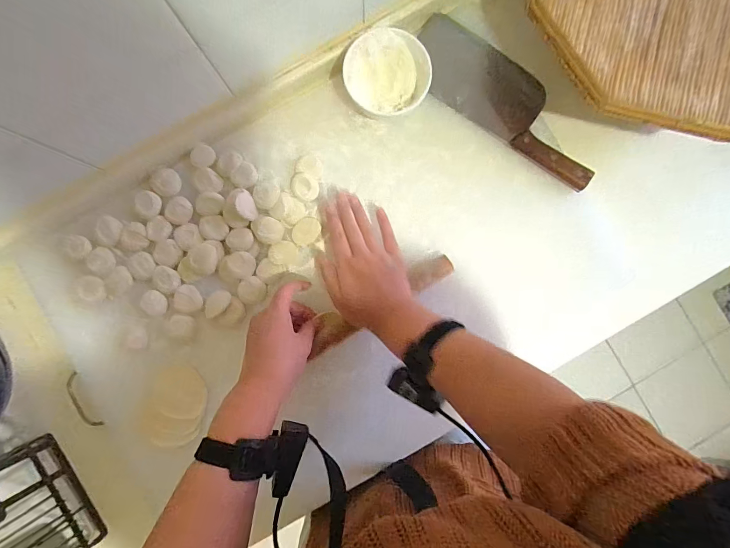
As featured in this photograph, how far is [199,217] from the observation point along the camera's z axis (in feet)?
1.695

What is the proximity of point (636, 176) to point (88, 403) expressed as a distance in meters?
0.863

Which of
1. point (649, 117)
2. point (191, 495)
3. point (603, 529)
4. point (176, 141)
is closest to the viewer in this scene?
point (603, 529)

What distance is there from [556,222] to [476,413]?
1.050 ft

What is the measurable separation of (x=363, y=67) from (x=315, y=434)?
0.497 meters

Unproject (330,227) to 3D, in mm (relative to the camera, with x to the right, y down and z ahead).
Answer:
(-45, -61, 473)

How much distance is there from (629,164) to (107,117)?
743mm

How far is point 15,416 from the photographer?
0.557 m

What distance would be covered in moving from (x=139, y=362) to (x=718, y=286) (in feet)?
5.854

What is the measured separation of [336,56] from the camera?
19.96 inches

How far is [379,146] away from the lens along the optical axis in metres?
0.518

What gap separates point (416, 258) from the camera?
51.1 cm

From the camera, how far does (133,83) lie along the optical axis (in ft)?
1.723

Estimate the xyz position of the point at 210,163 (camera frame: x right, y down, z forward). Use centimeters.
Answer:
(-21.9, -15.7, 51.2)

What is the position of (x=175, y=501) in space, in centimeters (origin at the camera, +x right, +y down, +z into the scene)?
(-17.7, 21.3, 33.7)

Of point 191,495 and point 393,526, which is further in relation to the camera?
point 191,495

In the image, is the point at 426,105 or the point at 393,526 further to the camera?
the point at 426,105

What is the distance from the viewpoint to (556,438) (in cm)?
26.9

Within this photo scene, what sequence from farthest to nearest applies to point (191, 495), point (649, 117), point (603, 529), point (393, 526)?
point (649, 117) > point (191, 495) > point (393, 526) > point (603, 529)

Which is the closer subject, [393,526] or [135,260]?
[393,526]

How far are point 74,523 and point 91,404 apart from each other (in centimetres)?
17.0

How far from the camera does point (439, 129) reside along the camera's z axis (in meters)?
0.512

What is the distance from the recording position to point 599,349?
136.1 cm
